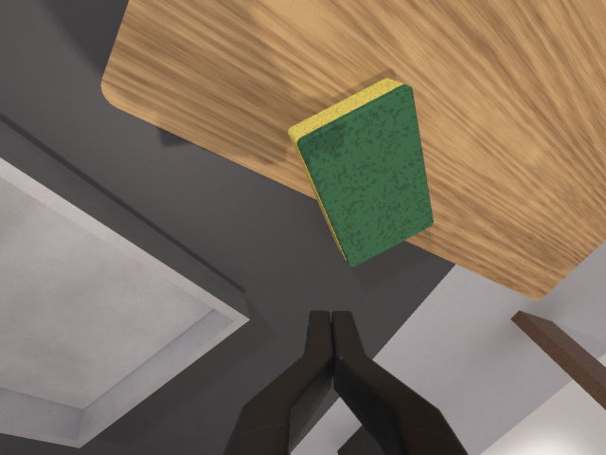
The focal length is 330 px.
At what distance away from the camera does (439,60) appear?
19.7cm

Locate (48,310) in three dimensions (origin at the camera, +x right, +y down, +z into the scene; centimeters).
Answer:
(-15.9, 5.2, 20.7)

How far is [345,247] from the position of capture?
0.727 feet

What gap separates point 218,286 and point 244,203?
2.38 inches

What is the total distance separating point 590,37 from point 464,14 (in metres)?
0.105

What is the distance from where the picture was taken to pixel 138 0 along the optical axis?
0.141 metres

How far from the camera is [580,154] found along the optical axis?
0.280m

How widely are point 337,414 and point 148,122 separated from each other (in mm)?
2614

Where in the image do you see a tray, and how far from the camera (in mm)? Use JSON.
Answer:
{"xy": [91, 302], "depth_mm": 213}

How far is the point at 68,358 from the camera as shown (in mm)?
232

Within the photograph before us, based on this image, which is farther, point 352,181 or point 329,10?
point 352,181

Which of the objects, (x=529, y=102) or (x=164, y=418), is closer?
(x=529, y=102)

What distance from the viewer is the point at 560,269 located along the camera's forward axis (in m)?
0.376

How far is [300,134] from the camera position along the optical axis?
0.584ft

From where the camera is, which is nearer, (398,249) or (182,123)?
(182,123)

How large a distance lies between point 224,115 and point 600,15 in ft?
0.813

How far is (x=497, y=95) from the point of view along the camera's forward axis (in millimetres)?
222

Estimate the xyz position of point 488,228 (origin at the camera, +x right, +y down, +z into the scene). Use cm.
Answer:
(16.6, 0.1, 29.7)

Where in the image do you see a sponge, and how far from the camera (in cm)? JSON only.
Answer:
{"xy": [367, 169], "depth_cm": 19.3}
